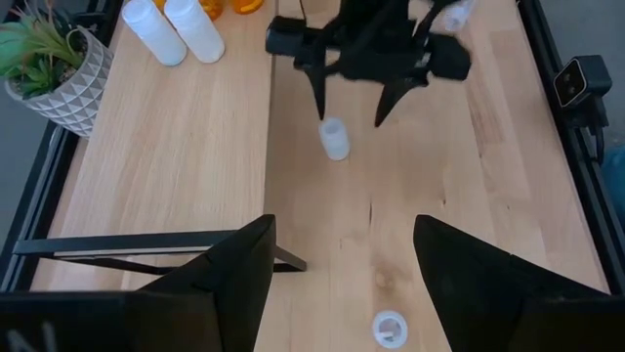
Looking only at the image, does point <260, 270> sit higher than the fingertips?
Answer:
no
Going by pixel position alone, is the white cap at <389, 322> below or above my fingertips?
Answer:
below
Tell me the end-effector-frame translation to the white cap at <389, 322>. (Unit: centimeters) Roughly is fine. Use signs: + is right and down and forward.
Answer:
7, 20, 17
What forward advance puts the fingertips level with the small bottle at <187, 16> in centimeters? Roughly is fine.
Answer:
22
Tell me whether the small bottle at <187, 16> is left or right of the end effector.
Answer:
left
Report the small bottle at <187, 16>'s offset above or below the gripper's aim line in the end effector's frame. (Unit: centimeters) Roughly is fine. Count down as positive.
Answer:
-10
